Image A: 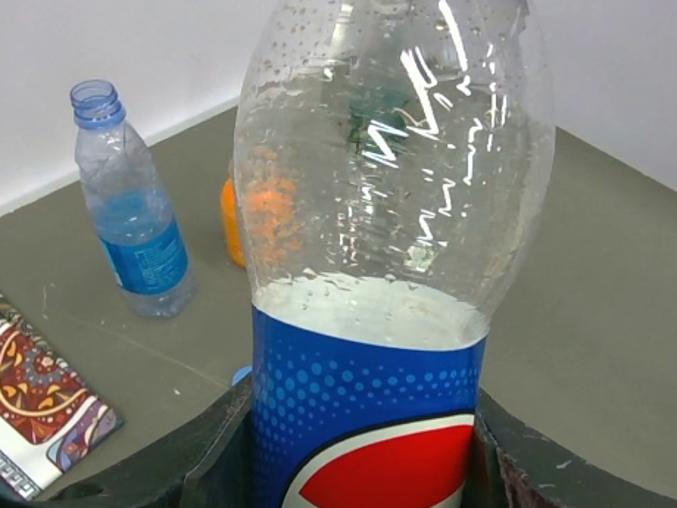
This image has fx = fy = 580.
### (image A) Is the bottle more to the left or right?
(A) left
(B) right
(A)

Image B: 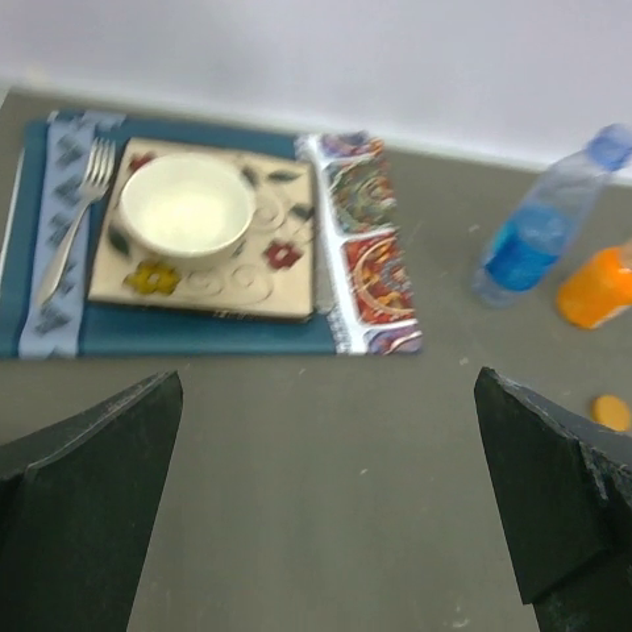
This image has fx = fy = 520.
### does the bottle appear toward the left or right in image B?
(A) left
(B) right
(B)

